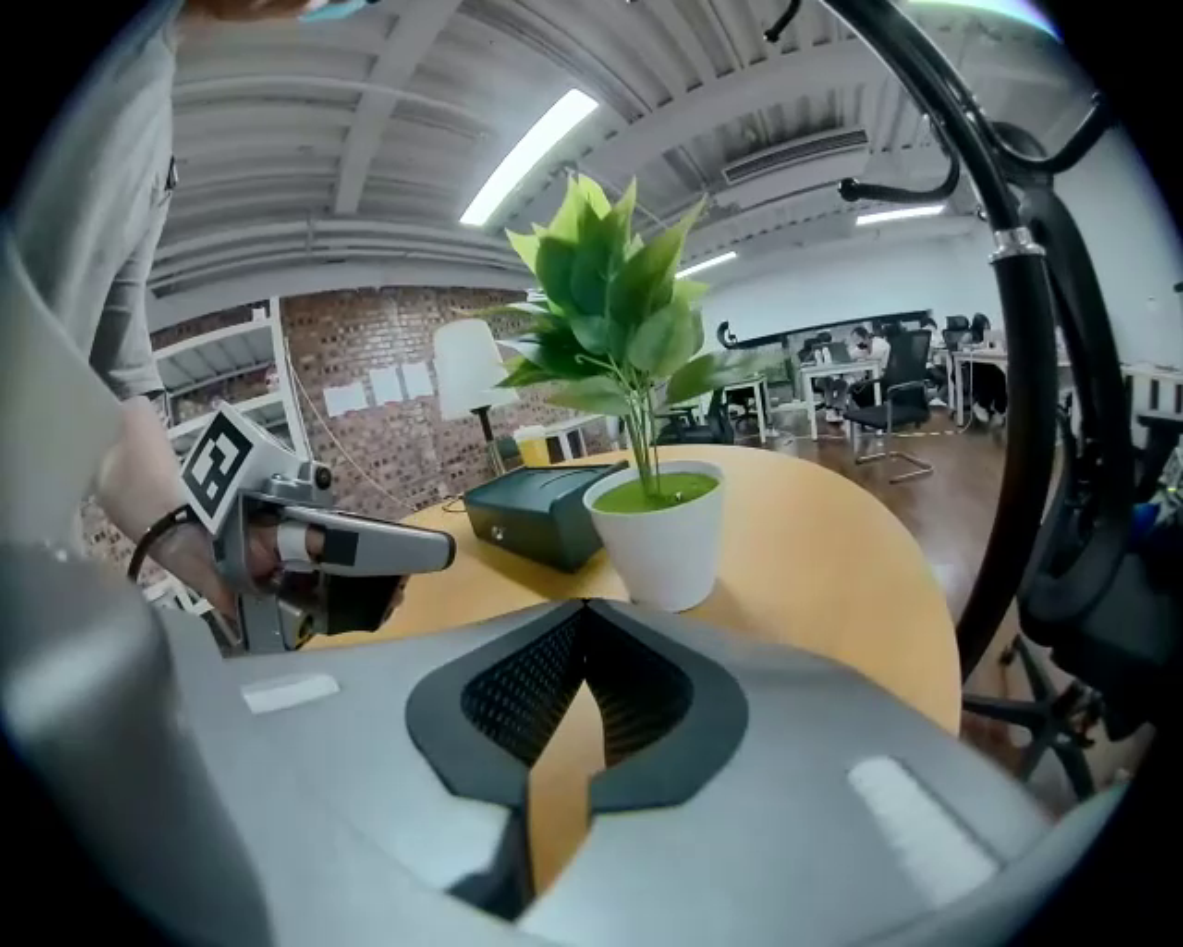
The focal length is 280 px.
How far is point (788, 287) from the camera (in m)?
3.396
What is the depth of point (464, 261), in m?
2.134
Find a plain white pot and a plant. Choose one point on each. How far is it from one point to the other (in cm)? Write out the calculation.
Plain white pot: pixel (662, 553), depth ≈ 17.7 cm
Plant: pixel (618, 326), depth ≈ 16.8 cm
Offset across the image ≈ 15.1 cm
Depth offset = 17.7 - 16.8 = 0.9 cm
Total distance = √(offset across the image² + depth offset²) = √(15.1² + 0.9²) = 15.1 cm
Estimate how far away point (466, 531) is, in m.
0.485
